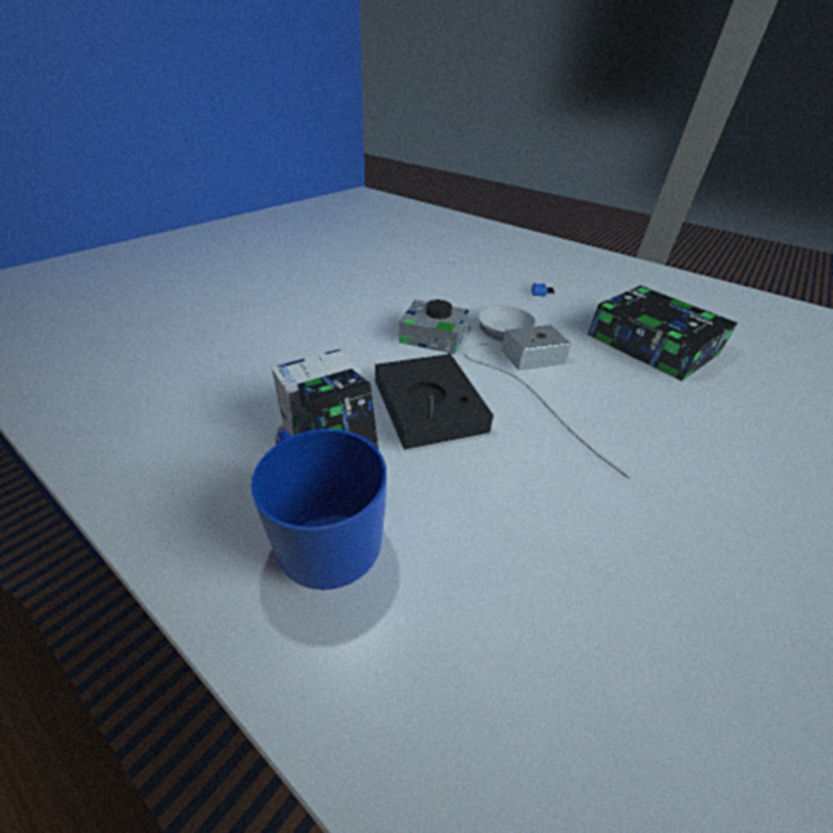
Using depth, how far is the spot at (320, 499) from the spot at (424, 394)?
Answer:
approx. 17.8 cm
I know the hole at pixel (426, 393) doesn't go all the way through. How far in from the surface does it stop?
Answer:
approx. 0.8 cm
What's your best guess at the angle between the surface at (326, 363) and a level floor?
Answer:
approx. 0°
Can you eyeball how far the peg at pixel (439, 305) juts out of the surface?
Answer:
approx. 1.3 cm
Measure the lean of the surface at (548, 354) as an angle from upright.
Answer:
approx. 1°
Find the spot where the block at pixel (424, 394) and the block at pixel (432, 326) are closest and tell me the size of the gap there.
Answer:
approx. 4.2 cm
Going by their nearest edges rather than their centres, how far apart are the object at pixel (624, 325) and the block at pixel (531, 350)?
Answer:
approx. 8.1 cm
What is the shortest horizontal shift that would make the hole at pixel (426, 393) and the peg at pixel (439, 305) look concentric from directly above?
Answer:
approx. 18.6 cm
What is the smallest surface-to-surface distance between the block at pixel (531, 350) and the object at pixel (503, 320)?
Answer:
approx. 0.8 cm
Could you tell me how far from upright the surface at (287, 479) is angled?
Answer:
approx. 3°
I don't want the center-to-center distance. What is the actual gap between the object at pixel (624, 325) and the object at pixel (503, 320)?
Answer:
approx. 8.5 cm
